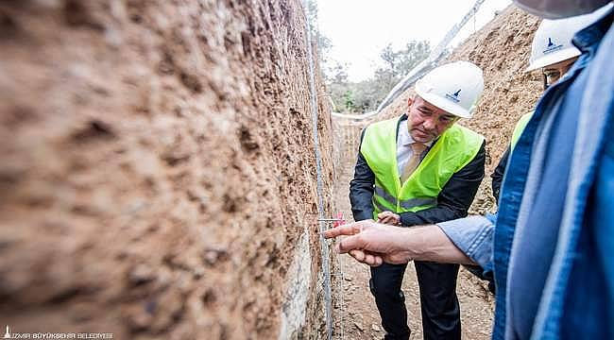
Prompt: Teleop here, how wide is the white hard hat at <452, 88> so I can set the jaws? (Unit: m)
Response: I'd say 0.22 meters.

